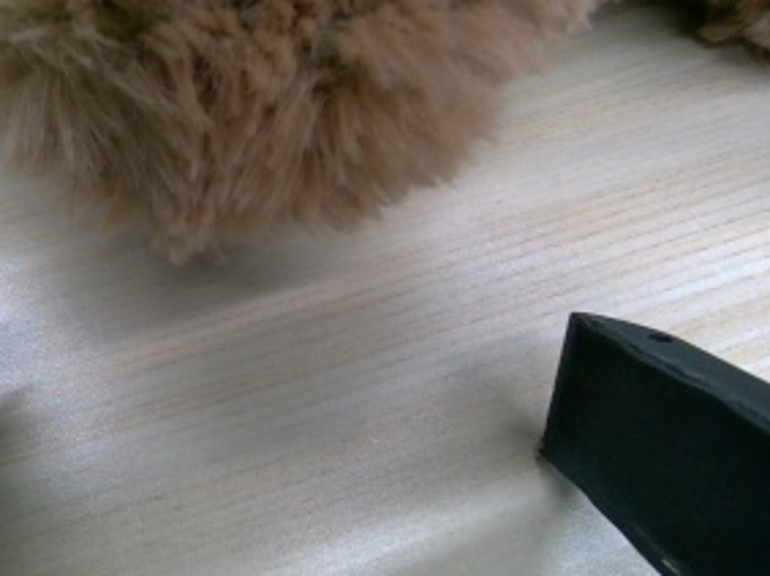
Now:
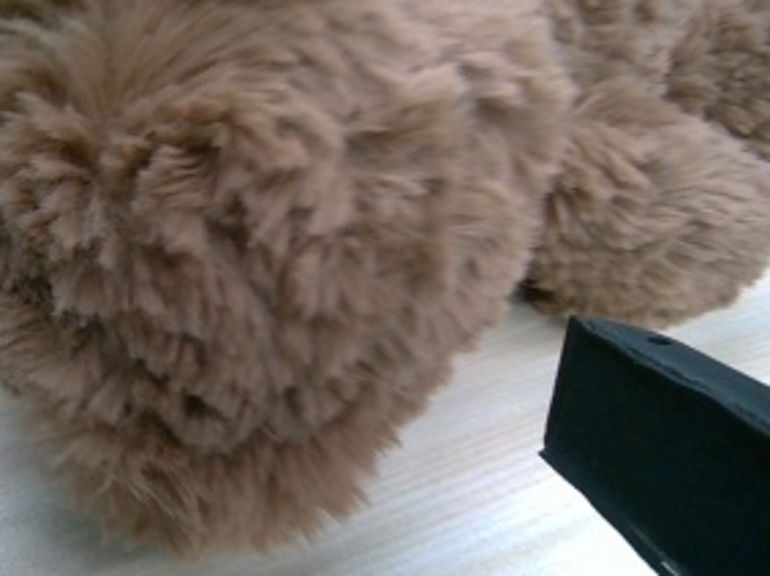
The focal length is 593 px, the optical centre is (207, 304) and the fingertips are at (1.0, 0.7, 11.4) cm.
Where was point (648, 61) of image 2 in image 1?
out of view
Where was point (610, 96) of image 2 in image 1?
out of view
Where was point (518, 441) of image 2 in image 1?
[674, 199]
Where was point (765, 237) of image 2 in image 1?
out of view
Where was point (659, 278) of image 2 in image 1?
out of view
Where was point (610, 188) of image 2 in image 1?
out of view
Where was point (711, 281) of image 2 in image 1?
out of view
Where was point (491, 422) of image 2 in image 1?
[633, 177]
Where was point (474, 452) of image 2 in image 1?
[610, 212]
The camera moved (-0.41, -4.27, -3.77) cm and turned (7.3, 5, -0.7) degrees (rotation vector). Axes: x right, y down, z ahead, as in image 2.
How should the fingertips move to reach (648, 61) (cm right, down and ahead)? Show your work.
In image 1: out of view, so can't triangulate
Estimated depth ≈ 15.6 cm
Right of the camera ≈ 11.8 cm
Down from the camera ≈ -6.5 cm
From the fingertips = (right, down, depth) − fingertips = (11.8, -6.5, 15.6) − (1.0, 0.7, 11.4) = (10.8, -7.2, 4.2) cm
Between the fingers? no
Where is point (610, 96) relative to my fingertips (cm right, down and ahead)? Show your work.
In image 1: out of view, so can't triangulate
Estimated depth ≈ 15.6 cm
Right of the camera ≈ 10.8 cm
Down from the camera ≈ -5.6 cm
From the fingertips = (right, down, depth) − fingertips = (10.8, -5.6, 15.6) − (1.0, 0.7, 11.4) = (9.8, -6.3, 4.2) cm
Between the fingers? no
